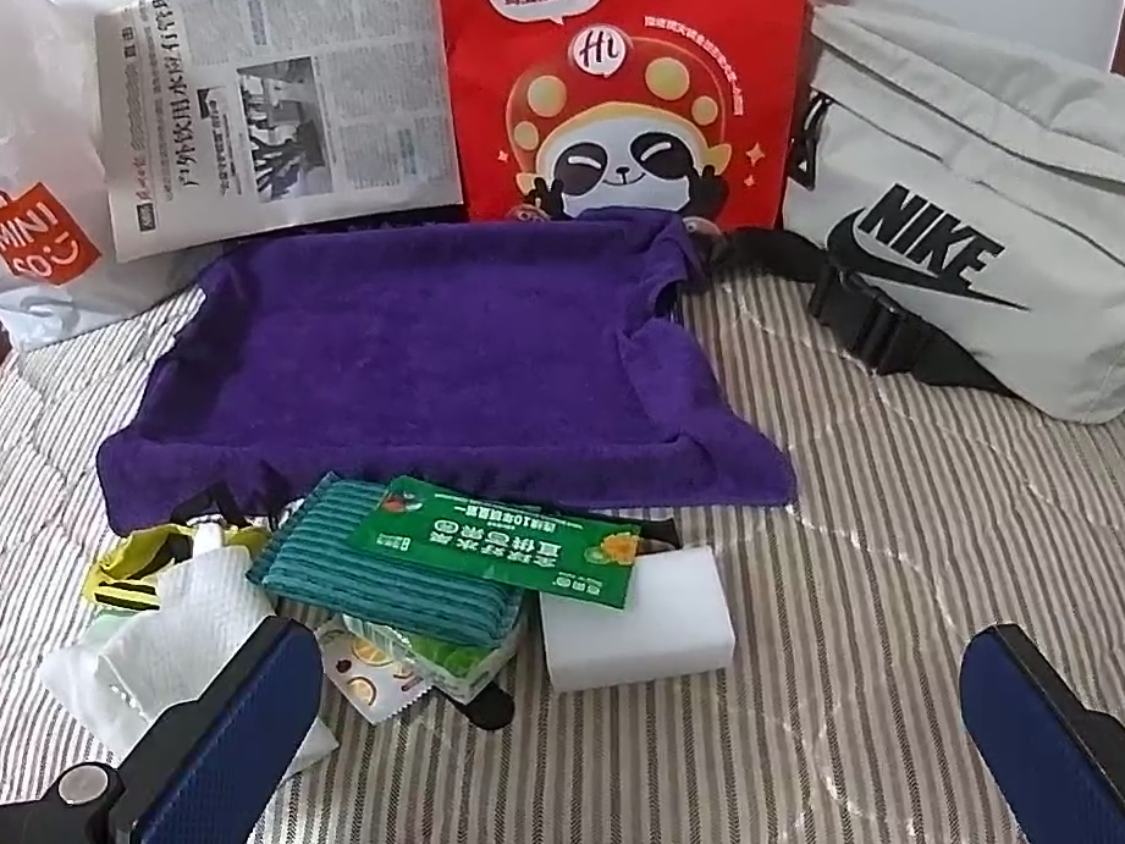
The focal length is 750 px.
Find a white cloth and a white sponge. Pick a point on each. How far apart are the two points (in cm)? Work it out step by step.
White cloth: pixel (175, 643), depth ≈ 26.5 cm
White sponge: pixel (640, 636), depth ≈ 30.5 cm
Gap in the image plane ≈ 19.9 cm
Depth gap = 30.5 − 26.5 = 4.0 cm
Total distance = √(gap in the image plane² + depth gap²) = √(19.9² + 4.0²) = 20.3 cm
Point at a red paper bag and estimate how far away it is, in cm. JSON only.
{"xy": [628, 43], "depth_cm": 43.2}
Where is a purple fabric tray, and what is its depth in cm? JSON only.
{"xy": [431, 362], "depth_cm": 45.8}
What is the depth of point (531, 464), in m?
0.367
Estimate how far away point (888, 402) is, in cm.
44.0
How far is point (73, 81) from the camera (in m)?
0.371
